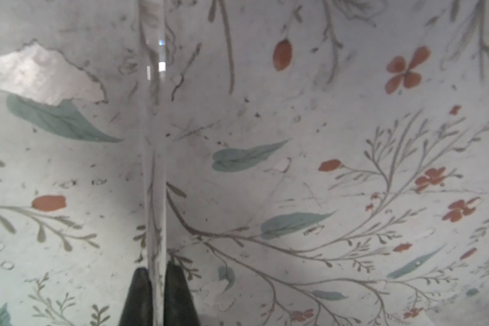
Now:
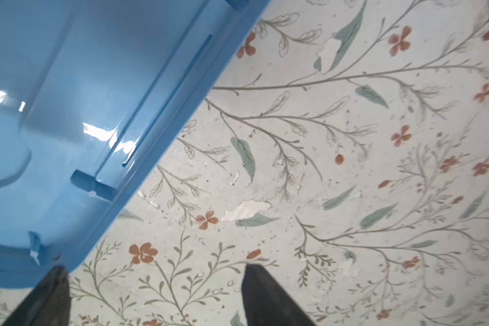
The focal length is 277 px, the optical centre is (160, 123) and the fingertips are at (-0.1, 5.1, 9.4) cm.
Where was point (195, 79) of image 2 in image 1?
out of view
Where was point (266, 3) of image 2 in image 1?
out of view
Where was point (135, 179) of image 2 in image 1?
out of view
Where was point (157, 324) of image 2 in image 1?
out of view
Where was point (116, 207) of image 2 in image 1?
out of view
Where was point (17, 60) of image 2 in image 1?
out of view
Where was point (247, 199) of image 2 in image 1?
[44, 43]
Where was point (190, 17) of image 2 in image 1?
out of view
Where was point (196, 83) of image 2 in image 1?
out of view
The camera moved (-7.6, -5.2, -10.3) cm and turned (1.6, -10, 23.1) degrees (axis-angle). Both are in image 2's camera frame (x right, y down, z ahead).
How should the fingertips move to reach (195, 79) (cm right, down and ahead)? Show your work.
Same point in image 1: out of view, so can't triangulate
Estimated depth: about 12.2 cm
Right of the camera = (x - centre x) * depth / focal length = (195 - 160) * 12.2 / 277 = 1.5 cm
Down from the camera = (y - centre y) * depth / focal length = (79 - 123) * 12.2 / 277 = -1.9 cm
From the fingertips = (right, down, depth) - fingertips = (1.5, -1.9, 12.2) - (-0.1, 5.1, 9.4) = (1.6, -7.0, 2.8) cm
Between the fingers? no
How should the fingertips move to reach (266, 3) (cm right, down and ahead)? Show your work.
Same point in image 1: out of view, so can't triangulate
Estimated depth: about 10.5 cm
Right of the camera: about 4.0 cm
Down from the camera: about -4.3 cm
From the fingertips = (right, down, depth) - fingertips = (4.0, -4.3, 10.5) - (-0.1, 5.1, 9.4) = (4.1, -9.4, 1.1) cm
Between the fingers? no
